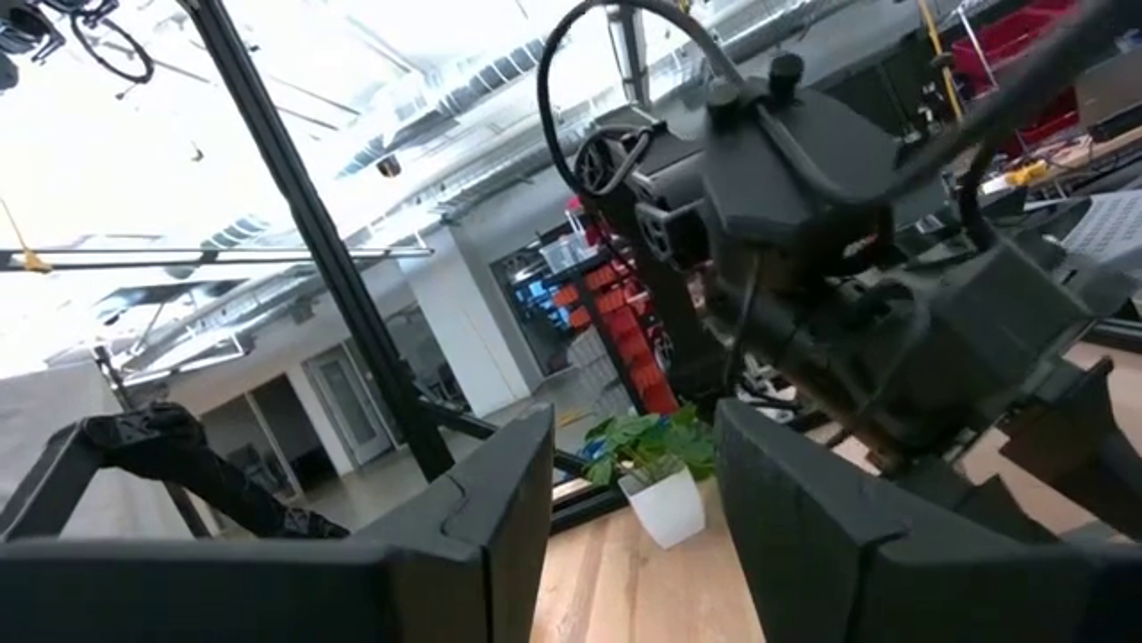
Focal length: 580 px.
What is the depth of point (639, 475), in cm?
58.4
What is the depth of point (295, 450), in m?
5.169
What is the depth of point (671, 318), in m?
0.652
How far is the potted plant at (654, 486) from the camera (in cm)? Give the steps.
True size ≈ 13.3 cm
Endpoints: (644, 416), (664, 547)
Size in the image = √((664 - 644)² + (547 - 416)²) = 133 px
Depth = focal length · true size / size in the image = 580 · 13.3 / 133 = 58.0 cm
